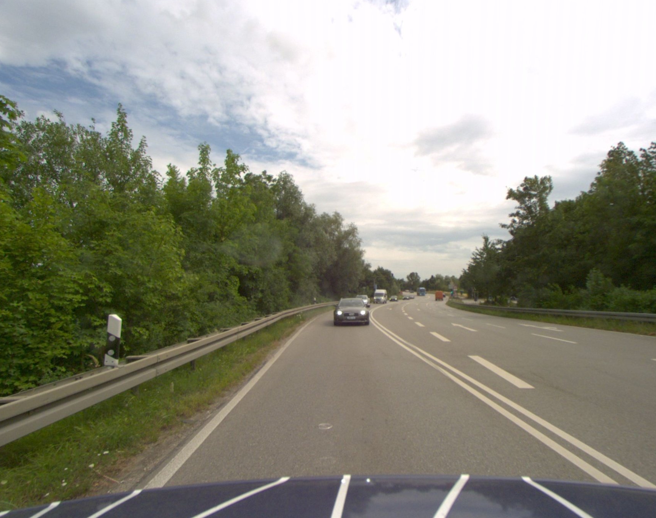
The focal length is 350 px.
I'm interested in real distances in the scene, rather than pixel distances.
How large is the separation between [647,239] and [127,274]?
84.7ft

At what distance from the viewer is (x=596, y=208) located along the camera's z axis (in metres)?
23.3

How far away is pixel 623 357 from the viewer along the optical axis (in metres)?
8.08

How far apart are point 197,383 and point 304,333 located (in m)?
9.49

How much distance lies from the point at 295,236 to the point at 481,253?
89.2 feet

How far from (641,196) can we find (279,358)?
26490 millimetres

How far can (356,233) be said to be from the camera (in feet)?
176

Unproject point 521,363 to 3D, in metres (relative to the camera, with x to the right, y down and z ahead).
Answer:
(4.57, 2.46, 7.72)

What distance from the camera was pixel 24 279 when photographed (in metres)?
5.51

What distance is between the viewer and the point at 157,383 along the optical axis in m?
4.82

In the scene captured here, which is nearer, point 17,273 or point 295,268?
point 17,273

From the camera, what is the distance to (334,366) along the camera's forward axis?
26.2ft

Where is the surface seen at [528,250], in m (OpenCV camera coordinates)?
(15.82, -0.64, 26.84)

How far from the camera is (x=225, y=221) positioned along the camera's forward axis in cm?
1537

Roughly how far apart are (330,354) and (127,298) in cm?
525

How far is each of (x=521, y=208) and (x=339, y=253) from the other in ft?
88.1

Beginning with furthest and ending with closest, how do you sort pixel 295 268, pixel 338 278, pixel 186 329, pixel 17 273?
pixel 338 278
pixel 295 268
pixel 186 329
pixel 17 273

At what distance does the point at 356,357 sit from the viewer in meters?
9.10

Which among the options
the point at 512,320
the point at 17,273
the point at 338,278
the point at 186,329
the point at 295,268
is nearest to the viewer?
the point at 17,273

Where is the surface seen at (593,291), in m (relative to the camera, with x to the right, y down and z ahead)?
(15.58, 1.88, 19.49)

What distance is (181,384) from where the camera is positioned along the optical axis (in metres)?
5.57

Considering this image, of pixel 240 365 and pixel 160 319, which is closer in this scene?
pixel 240 365

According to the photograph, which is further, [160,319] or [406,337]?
[406,337]
